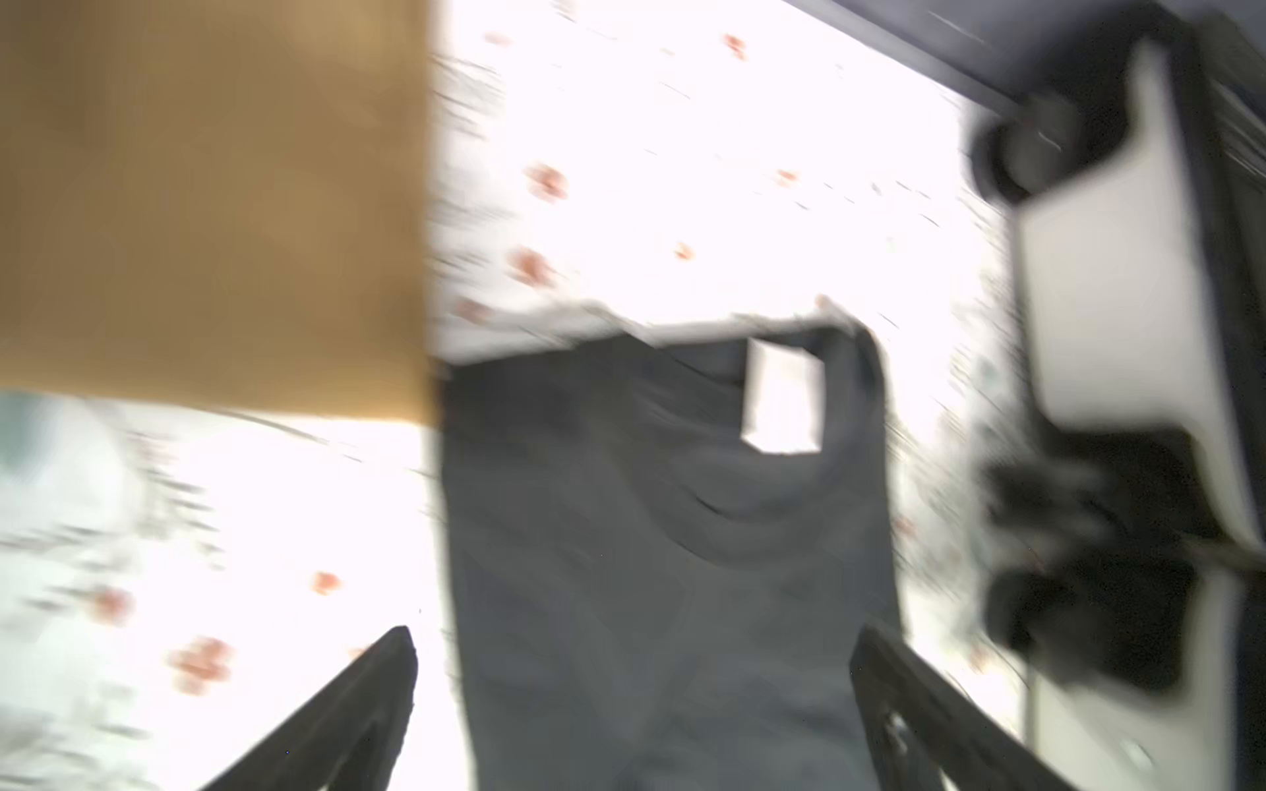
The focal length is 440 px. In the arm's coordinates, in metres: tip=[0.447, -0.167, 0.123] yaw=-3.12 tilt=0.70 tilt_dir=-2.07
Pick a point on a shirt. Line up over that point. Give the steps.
Shirt: at (651, 548)
Going straight down, the gripper lands at: (543, 565)
Gap right in the picture ≈ 0.045 m
Gap up in the picture ≈ 0.003 m
Picture right, in the arm's axes = (cos(yaw), sin(yaw)) = (cos(-3.12), sin(-3.12)) = (-1.000, -0.022)
Picture up, in the arm's axes = (-sin(yaw), cos(yaw)) = (0.022, -1.000)
Move = gap right * picture right + gap up * picture up = 0.045 * (-1.000, -0.022) + 0.003 * (0.022, -1.000) = (-0.045, -0.004) m
Goal = tip + move = (0.447, -0.167) + (-0.045, -0.004) = (0.402, -0.171) m
Length of the move = sqrt((-0.045)^2 + (-0.004)^2) = 0.045 m
Lined up before moving (within 0.02 m)? 0.045 >= 0.02, so no
